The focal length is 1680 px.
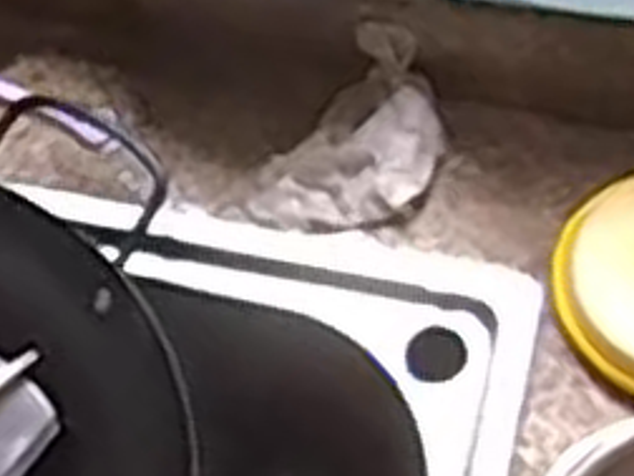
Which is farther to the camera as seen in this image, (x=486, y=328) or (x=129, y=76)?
(x=129, y=76)

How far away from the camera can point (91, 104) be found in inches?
32.98

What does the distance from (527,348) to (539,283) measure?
3.1 centimetres

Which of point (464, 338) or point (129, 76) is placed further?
point (129, 76)

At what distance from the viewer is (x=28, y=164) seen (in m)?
0.814

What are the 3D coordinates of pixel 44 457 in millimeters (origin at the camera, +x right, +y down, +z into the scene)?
(-124, 100, 786)

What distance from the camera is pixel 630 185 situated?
2.510ft

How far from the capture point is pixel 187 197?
809 mm

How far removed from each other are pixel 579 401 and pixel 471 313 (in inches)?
2.47

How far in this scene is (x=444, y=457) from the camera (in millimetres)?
733

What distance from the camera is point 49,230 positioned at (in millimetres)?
798

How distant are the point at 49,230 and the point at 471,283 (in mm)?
200

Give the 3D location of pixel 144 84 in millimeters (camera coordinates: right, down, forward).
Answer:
(-85, -76, 834)

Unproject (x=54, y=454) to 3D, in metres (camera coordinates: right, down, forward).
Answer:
(-0.120, 0.099, 0.786)

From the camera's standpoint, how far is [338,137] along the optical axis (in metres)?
0.804

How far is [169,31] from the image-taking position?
32.45 inches

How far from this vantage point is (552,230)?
780 millimetres

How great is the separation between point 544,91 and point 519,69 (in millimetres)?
17

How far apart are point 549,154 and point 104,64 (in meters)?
0.224

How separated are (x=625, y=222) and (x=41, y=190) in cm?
27.5
